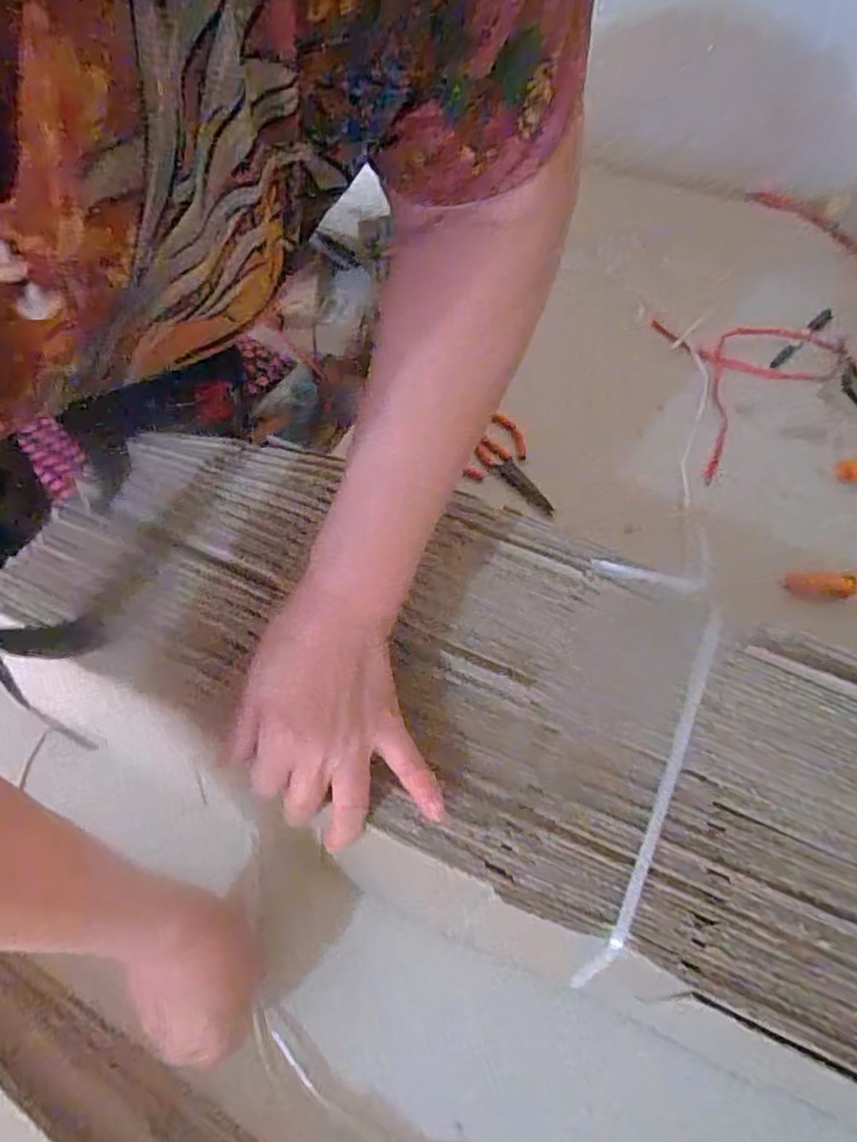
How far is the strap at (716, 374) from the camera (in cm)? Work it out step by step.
Edges: (665, 340), (842, 340)
Physical size ≈ 18.9 cm
Apparent size = 842 − 665 = 177 px
Focal length ≈ 630 px
Depth = focal length × physical size / apparent size = 630 × 18.9 / 177 = 67.3 cm
